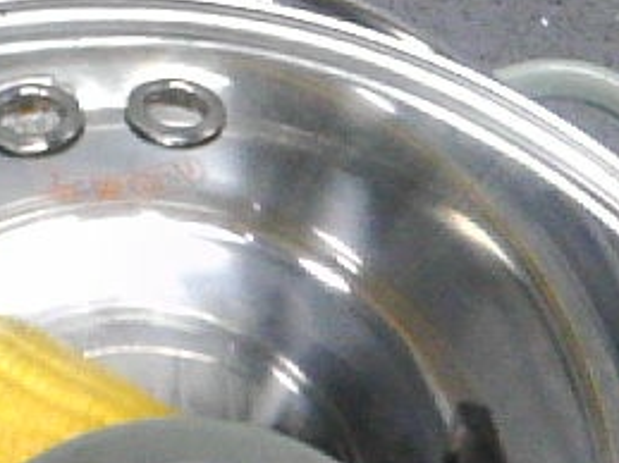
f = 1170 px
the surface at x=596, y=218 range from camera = 205 mm.
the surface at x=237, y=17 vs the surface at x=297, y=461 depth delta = 74 mm.
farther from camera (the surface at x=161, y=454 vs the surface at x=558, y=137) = The surface at x=558, y=137.
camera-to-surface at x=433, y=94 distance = 192 mm.
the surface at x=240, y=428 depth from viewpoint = 135 mm.
